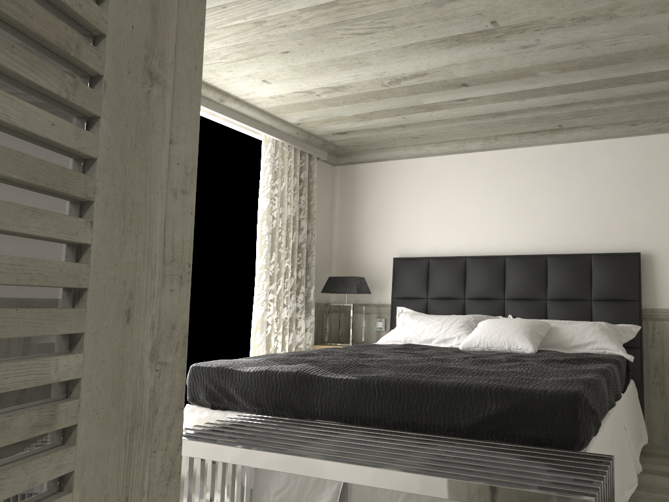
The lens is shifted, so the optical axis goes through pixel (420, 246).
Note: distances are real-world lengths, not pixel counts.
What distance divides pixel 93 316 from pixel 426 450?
5.61 ft

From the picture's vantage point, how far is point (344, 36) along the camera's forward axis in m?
3.55

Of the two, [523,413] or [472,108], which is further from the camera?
[472,108]

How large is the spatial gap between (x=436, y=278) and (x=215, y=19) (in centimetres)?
317

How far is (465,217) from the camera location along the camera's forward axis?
18.9 feet

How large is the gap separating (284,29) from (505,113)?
6.99ft

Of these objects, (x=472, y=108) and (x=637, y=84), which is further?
(x=472, y=108)

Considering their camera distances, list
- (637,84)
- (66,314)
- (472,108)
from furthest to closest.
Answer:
(472,108)
(637,84)
(66,314)

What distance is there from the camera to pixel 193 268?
4700mm

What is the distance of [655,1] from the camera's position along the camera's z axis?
3.09 meters

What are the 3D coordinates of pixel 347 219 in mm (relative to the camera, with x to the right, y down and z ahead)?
(-811, -305, 6351)

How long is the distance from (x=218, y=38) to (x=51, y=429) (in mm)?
3319

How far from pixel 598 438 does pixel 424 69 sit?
2.66 metres

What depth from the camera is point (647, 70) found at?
13.1 ft

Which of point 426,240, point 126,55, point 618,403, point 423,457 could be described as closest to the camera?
point 126,55

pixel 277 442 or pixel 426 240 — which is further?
pixel 426 240

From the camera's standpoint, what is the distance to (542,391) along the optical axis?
247 centimetres

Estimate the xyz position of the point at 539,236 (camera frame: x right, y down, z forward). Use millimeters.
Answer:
(1144, -93, 5446)

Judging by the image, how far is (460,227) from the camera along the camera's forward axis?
579 cm

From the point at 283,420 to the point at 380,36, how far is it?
7.60 feet

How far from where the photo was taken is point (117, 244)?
924mm

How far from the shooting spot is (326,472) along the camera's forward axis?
83.0 inches

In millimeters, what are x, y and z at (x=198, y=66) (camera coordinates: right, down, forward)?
(-456, -372, 1179)
